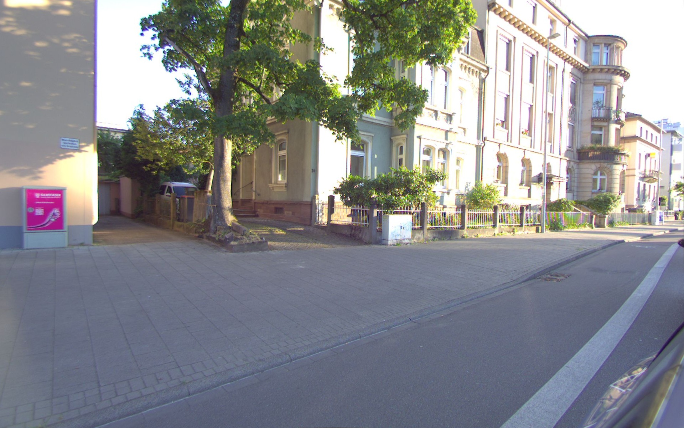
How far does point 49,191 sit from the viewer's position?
7877 mm

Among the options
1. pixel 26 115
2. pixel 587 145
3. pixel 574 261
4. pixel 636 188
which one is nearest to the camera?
pixel 26 115

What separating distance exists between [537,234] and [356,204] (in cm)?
980

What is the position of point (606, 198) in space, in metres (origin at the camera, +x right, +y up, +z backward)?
(20.40, 0.82, -26.76)

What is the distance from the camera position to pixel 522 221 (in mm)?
17878

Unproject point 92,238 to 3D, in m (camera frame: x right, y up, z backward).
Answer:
(-7.16, -0.79, -10.32)

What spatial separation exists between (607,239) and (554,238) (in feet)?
9.45

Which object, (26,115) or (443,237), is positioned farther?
(443,237)

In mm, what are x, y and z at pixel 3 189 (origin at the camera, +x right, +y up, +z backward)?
(-7266, 433, -7699)

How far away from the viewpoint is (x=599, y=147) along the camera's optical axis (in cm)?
3115

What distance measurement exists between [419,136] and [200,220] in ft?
33.7

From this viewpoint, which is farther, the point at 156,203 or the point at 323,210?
the point at 156,203

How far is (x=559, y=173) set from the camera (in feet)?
95.8

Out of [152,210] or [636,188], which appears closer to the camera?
[152,210]

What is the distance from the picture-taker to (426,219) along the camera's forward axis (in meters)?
14.7

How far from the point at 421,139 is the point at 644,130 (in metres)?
46.0

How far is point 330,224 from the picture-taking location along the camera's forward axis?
13.2 meters

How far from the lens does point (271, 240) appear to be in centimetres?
1055

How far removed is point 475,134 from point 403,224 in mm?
12537

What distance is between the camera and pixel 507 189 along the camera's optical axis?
2425cm

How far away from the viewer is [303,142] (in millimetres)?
14859

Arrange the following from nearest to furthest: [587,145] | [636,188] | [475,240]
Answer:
[475,240] < [587,145] < [636,188]

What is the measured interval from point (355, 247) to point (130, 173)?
1523cm
